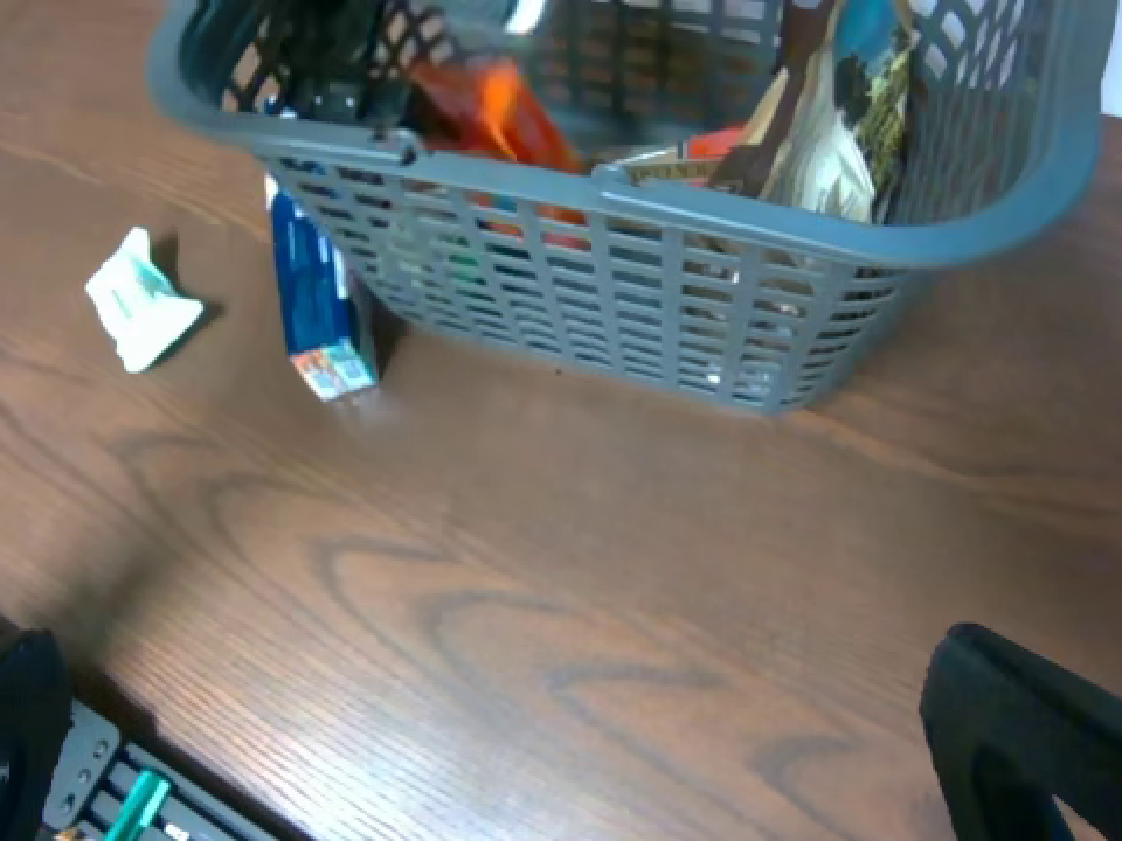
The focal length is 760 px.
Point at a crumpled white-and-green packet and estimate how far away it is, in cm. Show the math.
Position in the image: (141, 297)
Edges: (104, 328), (169, 278)
Size in pixels = √((169 − 104)² + (328 − 278)²) = 82 px
True size ≈ 6.8 cm
Distance = focal length × true size / size in pixels = 760 × 6.8 / 82 = 63.0 cm
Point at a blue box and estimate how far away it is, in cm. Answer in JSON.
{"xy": [319, 295], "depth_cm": 56.1}
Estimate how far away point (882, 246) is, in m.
0.28
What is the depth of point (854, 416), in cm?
53.6
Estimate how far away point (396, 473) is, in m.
0.58
